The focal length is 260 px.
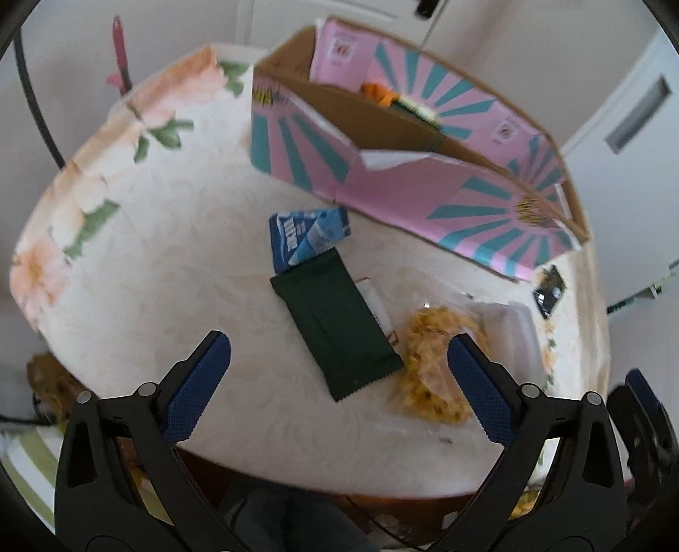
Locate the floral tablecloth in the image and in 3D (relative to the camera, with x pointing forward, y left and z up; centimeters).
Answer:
[126, 263], at (15.1, 16.1, 0.6)

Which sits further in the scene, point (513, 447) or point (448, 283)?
point (448, 283)

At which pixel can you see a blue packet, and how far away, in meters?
[304, 235], 0.176 meters

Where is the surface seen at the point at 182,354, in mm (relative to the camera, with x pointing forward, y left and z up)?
(144, 101, -52)

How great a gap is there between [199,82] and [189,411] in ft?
1.213

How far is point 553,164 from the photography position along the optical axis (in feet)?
0.707

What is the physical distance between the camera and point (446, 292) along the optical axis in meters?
0.215

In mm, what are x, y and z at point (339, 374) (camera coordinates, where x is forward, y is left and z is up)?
(161, 0, -63)

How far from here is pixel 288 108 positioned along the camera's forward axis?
14.3cm

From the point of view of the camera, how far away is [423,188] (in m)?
0.178

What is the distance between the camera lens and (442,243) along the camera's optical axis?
22.6 cm

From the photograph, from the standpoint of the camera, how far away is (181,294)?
15.8cm

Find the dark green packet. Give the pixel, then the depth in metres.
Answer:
(338, 330), 0.168 metres

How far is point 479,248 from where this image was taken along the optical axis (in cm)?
22.5

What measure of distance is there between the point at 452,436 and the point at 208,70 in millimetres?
499

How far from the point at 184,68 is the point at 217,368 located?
0.352 meters

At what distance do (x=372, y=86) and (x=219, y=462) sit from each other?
36.5 centimetres

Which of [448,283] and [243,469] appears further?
[448,283]

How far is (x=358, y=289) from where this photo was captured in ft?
0.600

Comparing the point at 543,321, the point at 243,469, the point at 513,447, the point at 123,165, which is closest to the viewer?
the point at 513,447
